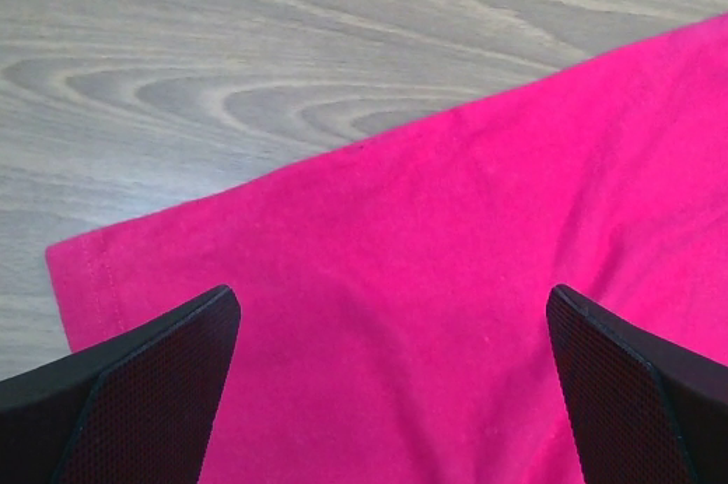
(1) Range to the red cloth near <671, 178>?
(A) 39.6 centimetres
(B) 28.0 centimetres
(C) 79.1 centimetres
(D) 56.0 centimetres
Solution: B
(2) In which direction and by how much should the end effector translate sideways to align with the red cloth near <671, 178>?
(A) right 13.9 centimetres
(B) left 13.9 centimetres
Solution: A
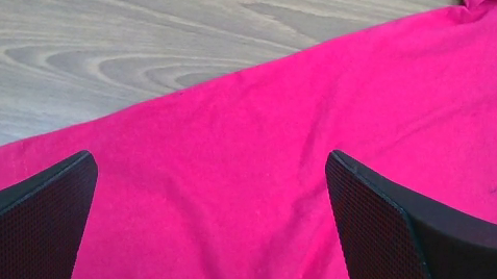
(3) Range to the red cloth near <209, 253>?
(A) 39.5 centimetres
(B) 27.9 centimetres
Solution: B
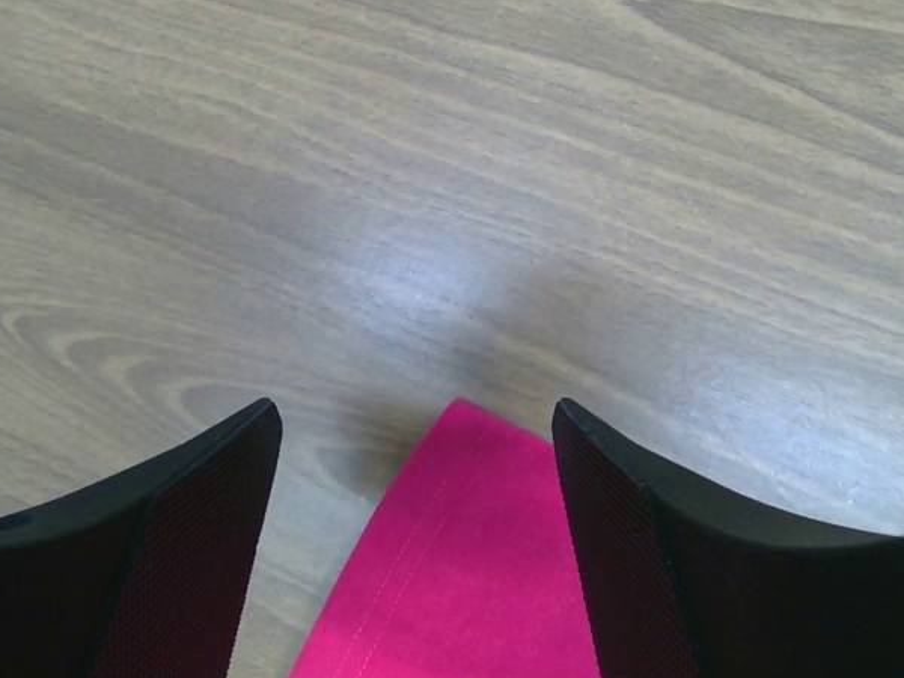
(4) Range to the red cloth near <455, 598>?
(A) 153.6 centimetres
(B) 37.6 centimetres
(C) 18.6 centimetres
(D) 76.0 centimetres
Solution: C
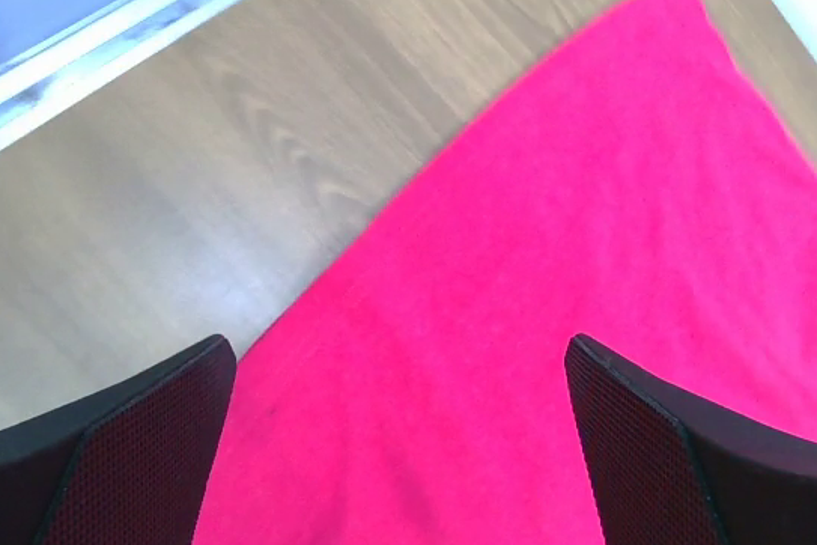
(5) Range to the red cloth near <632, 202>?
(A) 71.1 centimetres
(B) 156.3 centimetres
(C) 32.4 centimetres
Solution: C
